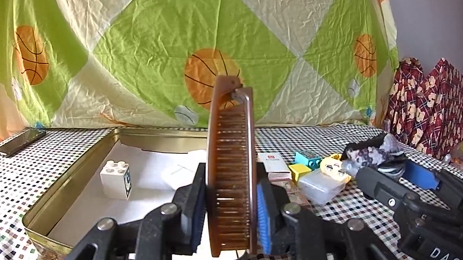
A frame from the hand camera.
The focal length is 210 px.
Q1. With respect to the brown comb, is the white toy block at (x=115, y=174) on the right or the left as seen in the photo?
A1. left

Q2. Is the brown comb less than 1.4 cm in width?
A2. no

Q3. to bring the brown comb to the white toy block at (x=115, y=174), closer to camera or farther from camera?
A3. farther

